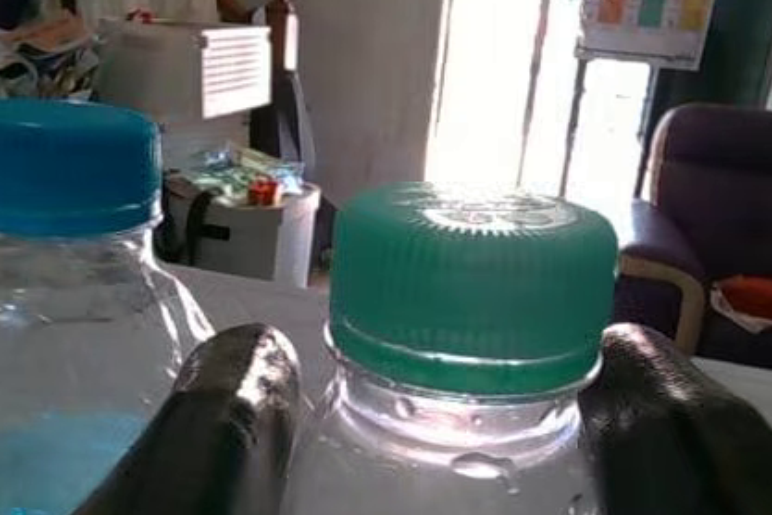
[request] Pushing it away from the image centre, which direction does the blue cap located at column 34, row 167 go: left or right?
[reply] left
[request] If a robot used the blue cap located at column 34, row 167's position as its estimate of where the green cap located at column 471, row 293 is, which way would that estimate be off in the image, left or right?
[reply] left
[request] With y pointing up, when moving the mouse from the blue cap located at column 34, row 167 to the green cap located at column 471, row 293, is the vertical offset positive or negative?
[reply] negative
[request] Suppose you skip the green cap located at column 471, row 293 except when it is nearer the camera than the blue cap located at column 34, row 167. Do you skip the green cap located at column 471, row 293?
[reply] no
[request] Which of the blue cap located at column 34, row 167 or the green cap located at column 471, row 293 survives longer if the picture is cropped upward from its bottom?
[reply] the blue cap
[request] If someone denied that the green cap located at column 471, row 293 is nearer the camera than the blue cap located at column 34, row 167, would they be wrong or right?
[reply] wrong
